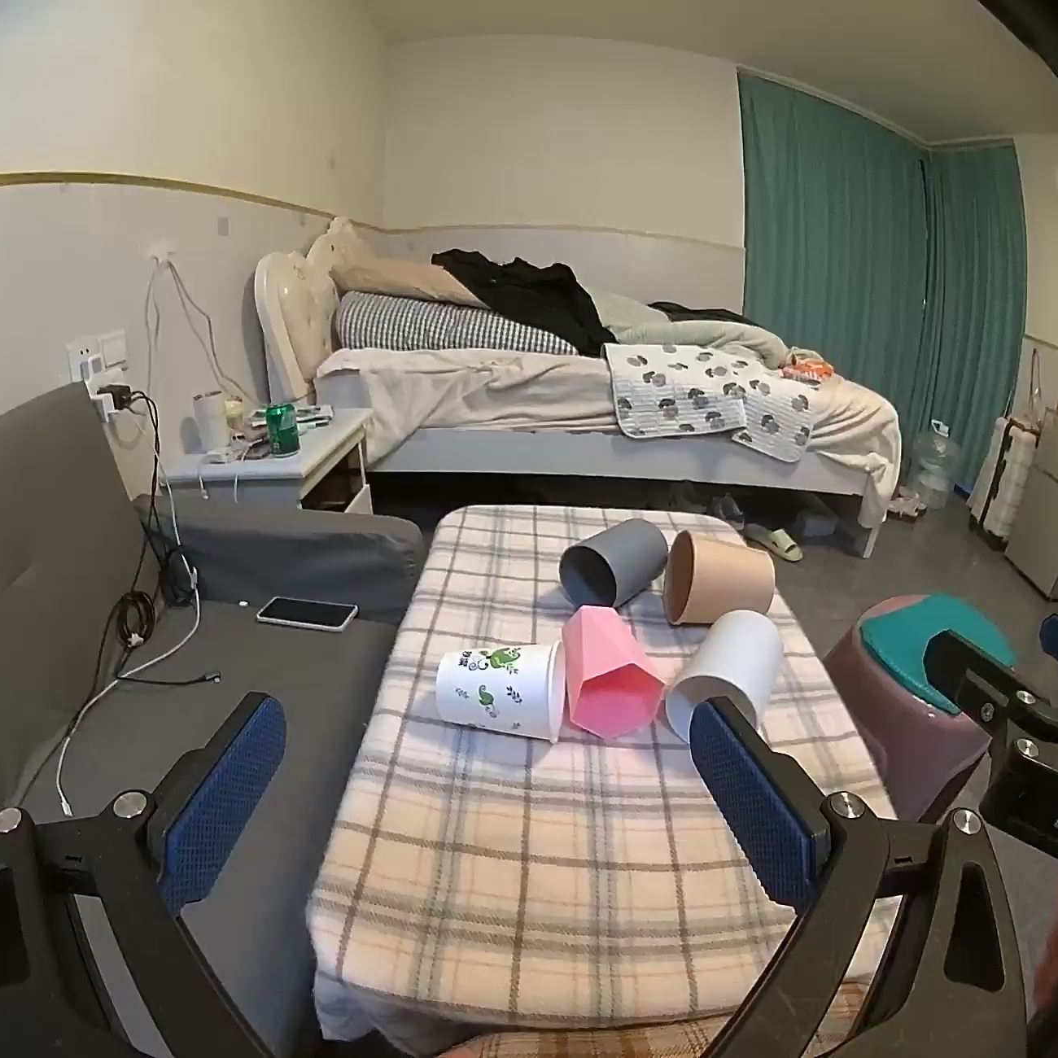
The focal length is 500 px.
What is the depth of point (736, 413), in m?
1.299
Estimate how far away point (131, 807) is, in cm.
6.0
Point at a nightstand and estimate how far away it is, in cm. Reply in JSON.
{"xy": [277, 465], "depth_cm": 96.7}
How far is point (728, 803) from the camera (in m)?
0.082
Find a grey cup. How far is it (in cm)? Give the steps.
Position in the image: (615, 562)
Opposite edges: (600, 532), (632, 600)
Size in the image = sqrt((632 - 600)**2 + (600 - 532)**2) = 75 px
Actual size ~ 7.0 cm
Depth = focal length * actual size / size in the image = 500 * 7.0 / 75 = 46.7 cm
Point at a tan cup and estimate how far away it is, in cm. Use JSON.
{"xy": [721, 579], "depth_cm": 40.7}
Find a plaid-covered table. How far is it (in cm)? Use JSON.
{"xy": [505, 880], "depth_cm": 24.7}
